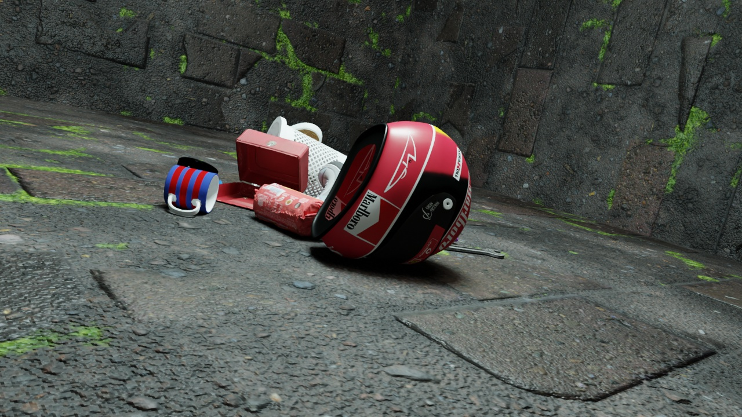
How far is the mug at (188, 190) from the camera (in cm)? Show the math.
Endpoints: (163, 190), (218, 190)
Actual size ~ 9.9 cm
Size in the image = 218 - 163 = 55 px
Focal length ~ 530 px
Depth = focal length * actual size / size in the image = 530 * 9.9 / 55 = 95.4 cm
